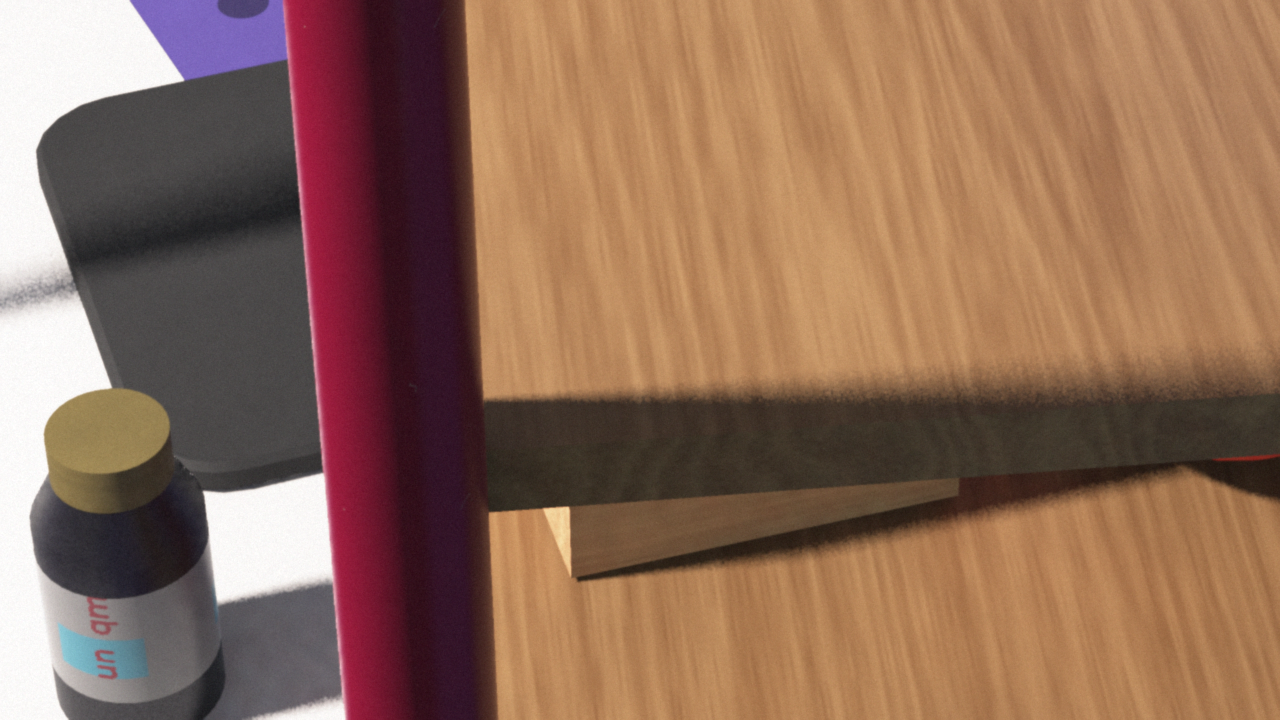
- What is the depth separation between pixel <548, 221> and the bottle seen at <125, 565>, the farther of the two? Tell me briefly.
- Roughly 37.8 cm.
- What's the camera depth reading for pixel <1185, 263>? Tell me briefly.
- 51.4 cm from the camera.
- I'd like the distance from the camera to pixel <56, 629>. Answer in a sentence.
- Its depth is about 92.2 cm.
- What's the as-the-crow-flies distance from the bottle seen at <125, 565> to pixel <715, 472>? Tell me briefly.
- Close to 42.8 cm.
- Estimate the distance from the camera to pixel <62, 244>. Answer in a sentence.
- Pixel <62, 244> sits about 107.7 cm away.
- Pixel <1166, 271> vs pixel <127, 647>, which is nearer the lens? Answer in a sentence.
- That's pixel <1166, 271>.
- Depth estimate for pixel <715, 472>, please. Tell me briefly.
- Maybe 49.3 cm.
